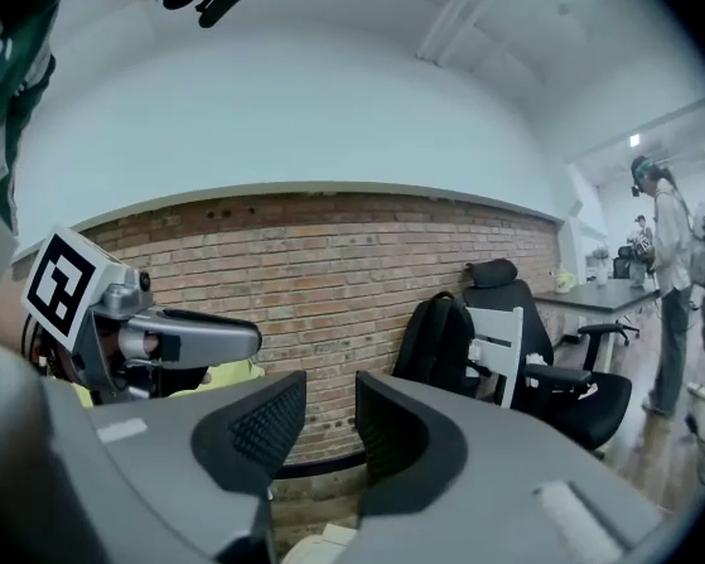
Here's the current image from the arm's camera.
farther item, the red brick wall at column 346, row 249 vs the surface at column 206, row 337: the red brick wall at column 346, row 249
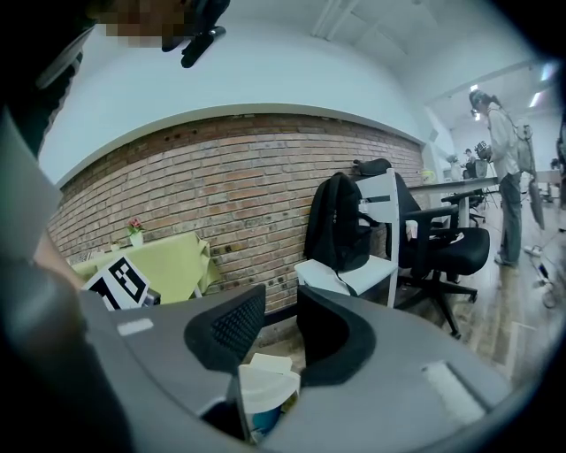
farther item, the surface at column 202, row 114 vs the surface at column 287, row 304: the surface at column 287, row 304
